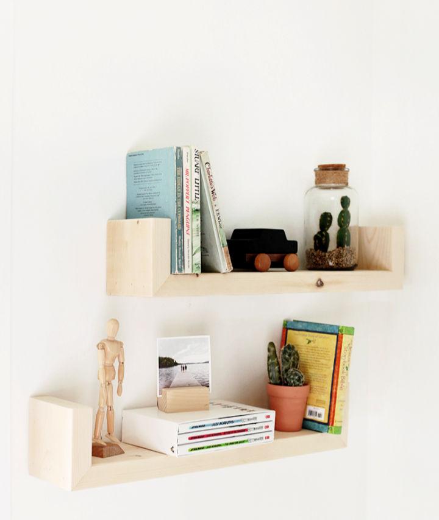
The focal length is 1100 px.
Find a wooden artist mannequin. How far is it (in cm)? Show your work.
Position in the image: (106, 380)
Endpoints: (103, 444), (113, 319)
Span in pixels = √((113 − 103)² + (444 − 319)²) = 125 px
Actual span ≈ 18.4 cm
Distance from the camera = focal length × actual span / span in pixels = 1100 × 18.4 / 125 = 161.9 cm
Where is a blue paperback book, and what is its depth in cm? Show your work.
Position in the image: (157, 190)
Endpoints: (147, 150), (175, 272)
Span in pixels = √((175 − 147)² + (272 − 150)²) = 125 px
Actual span ≈ 18.4 cm
Distance from the camera = focal length × actual span / span in pixels = 1100 × 18.4 / 125 = 161.9 cm
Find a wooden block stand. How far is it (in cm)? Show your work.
Position in the image: (183, 399)
Endpoints: (157, 402), (208, 397)
Span in pixels = √((208 − 157)² + (402 − 397)²) = 51 px
Actual span ≈ 7.8 cm
Distance from the camera = focal length × actual span / span in pixels = 1100 × 7.8 / 51 = 168.2 cm
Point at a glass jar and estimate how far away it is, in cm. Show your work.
Position in the image: (331, 220)
Endpoints: (331, 164), (331, 269)
Span in pixels = 269 − 164 = 105 px
Actual span ≈ 17.5 cm
Distance from the camera = focal length × actual span / span in pixels = 1100 × 17.5 / 105 = 183.3 cm
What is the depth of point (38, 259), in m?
1.605
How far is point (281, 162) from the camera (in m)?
1.875
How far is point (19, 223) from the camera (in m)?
1.587
